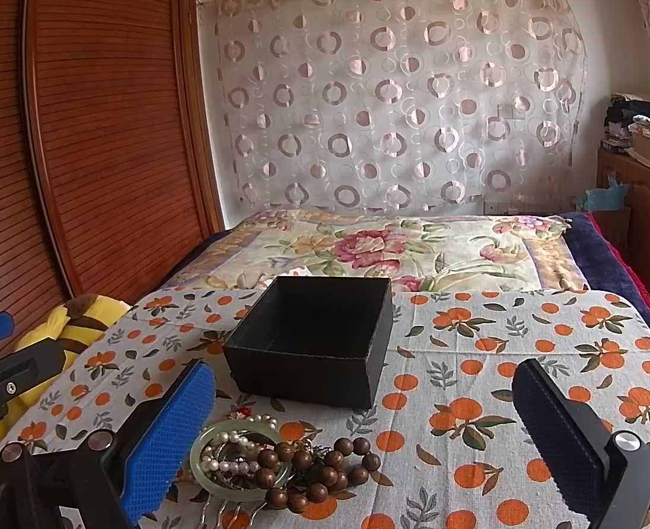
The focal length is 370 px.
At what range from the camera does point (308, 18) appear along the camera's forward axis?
6.089ft

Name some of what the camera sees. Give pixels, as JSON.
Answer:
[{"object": "dark wooden bead string", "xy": [318, 467]}]

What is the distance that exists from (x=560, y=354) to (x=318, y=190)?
211.4 cm

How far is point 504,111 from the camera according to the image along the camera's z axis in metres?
1.786

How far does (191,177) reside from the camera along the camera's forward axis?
139.9cm

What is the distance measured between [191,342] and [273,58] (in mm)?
2119

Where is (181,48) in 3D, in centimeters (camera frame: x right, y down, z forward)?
(-60.0, -85.8, 120.5)

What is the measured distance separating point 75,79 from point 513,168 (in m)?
2.162

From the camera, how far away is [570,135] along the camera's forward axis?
169.9 cm

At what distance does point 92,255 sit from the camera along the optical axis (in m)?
0.922

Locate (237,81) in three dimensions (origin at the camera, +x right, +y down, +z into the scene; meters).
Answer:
(-0.596, -1.185, 2.127)

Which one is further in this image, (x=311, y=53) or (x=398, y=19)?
(x=311, y=53)

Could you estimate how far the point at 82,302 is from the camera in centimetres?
61.6

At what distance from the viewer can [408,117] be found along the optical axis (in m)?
1.973

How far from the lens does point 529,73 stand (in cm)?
163.3

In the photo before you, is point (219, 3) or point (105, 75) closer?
point (105, 75)

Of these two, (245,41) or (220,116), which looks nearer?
(245,41)

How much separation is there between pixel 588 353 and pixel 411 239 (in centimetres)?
102.0
